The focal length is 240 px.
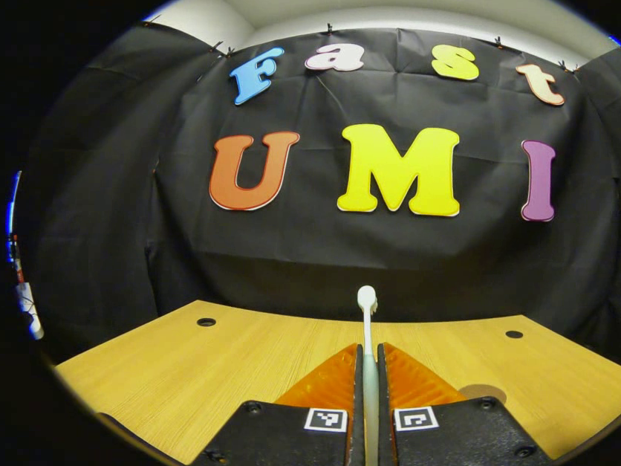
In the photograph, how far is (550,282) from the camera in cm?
45.4

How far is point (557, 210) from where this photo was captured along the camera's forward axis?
43.7cm

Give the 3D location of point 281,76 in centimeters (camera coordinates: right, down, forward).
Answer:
(-16.0, -66.8, 72.1)

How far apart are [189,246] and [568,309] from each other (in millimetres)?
1281

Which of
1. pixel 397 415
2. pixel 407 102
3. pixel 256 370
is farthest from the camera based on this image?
pixel 407 102

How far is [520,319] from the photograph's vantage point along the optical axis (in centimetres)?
45.2

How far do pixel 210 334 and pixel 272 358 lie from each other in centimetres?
18.4

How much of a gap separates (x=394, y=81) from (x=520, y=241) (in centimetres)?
72.8

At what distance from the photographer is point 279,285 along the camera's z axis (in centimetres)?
65.3

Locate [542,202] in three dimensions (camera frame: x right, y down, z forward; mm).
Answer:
(674, -125, 449)

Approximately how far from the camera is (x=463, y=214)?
54.0 centimetres

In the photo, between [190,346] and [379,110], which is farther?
[379,110]

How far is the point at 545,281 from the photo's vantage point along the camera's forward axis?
460 millimetres

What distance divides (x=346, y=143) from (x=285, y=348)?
2.041 feet

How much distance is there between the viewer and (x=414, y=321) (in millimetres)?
573

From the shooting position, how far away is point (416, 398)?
2.61 inches

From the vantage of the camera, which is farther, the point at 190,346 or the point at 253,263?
the point at 253,263

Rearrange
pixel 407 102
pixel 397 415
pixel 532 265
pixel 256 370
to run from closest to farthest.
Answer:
pixel 397 415, pixel 256 370, pixel 532 265, pixel 407 102

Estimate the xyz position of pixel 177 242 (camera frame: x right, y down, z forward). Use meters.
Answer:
(-0.452, 0.027, 0.706)

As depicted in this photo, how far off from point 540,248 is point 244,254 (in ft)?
2.967

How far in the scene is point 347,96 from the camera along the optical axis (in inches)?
25.82

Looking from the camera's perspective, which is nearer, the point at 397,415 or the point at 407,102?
the point at 397,415

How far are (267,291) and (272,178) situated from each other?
1.201ft
